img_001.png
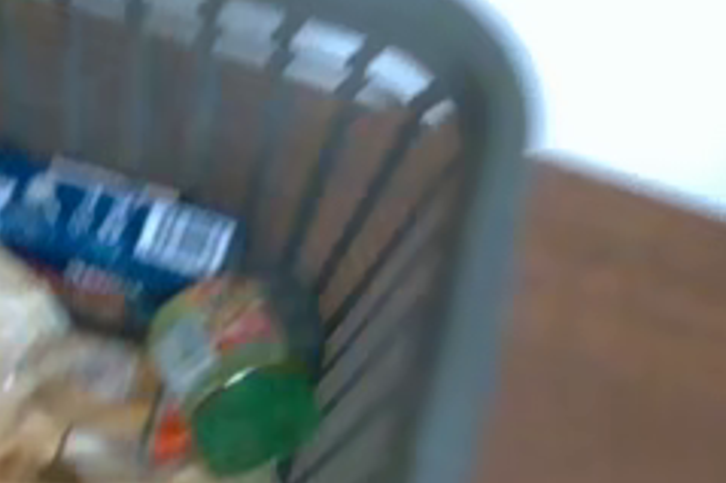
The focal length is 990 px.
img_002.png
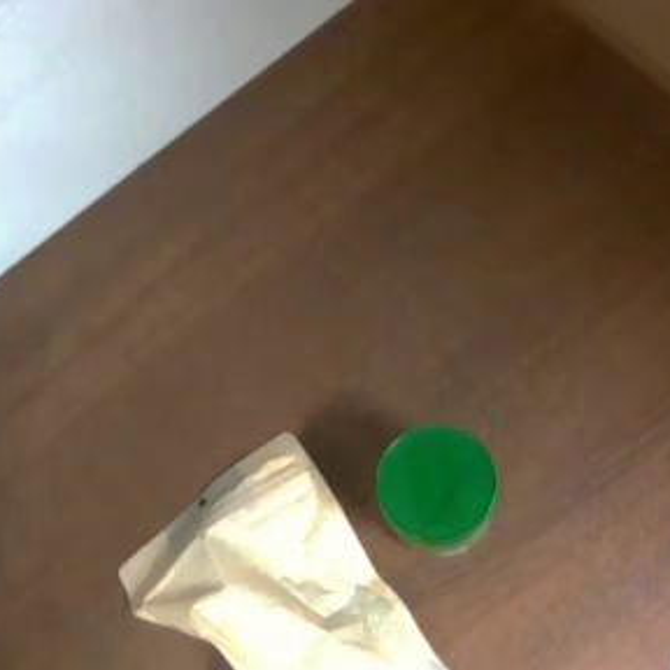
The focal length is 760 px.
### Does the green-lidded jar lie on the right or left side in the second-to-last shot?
Left

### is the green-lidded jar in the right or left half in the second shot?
Right

